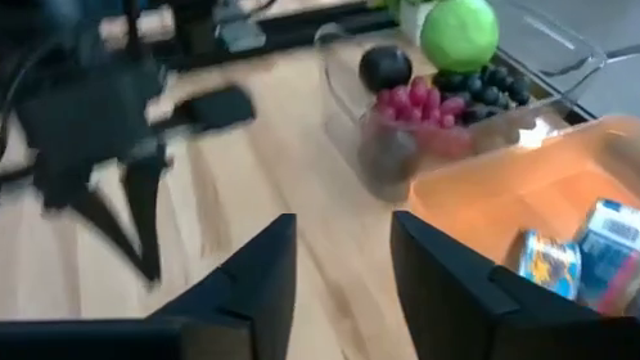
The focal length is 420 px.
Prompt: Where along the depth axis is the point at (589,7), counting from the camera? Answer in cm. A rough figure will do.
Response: It's 253 centimeters away.

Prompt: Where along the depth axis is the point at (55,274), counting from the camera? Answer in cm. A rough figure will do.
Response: It's 35 centimeters away.

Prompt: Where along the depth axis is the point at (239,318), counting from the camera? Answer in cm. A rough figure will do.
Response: It's 6 centimeters away.

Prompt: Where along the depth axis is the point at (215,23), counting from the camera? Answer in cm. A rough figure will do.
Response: It's 53 centimeters away.

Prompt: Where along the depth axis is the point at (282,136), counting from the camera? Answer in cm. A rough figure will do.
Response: It's 47 centimeters away.

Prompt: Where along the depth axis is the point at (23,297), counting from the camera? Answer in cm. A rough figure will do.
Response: It's 33 centimeters away.

